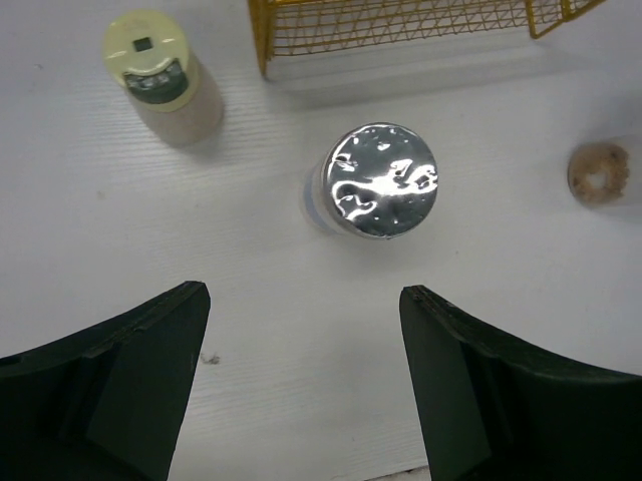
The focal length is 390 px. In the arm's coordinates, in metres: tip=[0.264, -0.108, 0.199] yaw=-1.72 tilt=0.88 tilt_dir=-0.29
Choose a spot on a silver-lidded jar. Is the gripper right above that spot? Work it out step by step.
Silver-lidded jar: at (373, 187)
Spot straight below the gripper: (274, 263)
Error right in the image ≈ 0.039 m
Error up in the image ≈ 0.044 m
Image right, in the arm's axes = (cos(yaw), sin(yaw)) = (cos(-1.72), sin(-1.72)) = (-0.149, -0.989)
Image up, in the arm's axes = (-sin(yaw), cos(yaw)) = (0.989, -0.149)
Move = error right × image right + error up × image up = 0.039 × (-0.149, -0.989) + 0.044 × (0.989, -0.149) = (0.038, -0.045) m
Target = tip + move = (0.264, -0.108) + (0.038, -0.045) = (0.302, -0.153) m
Length of the move = √(0.038² + (-0.045)²) = 0.059 m
Lined up (within 0.02 m)? 0.059 ≥ 0.02, so no
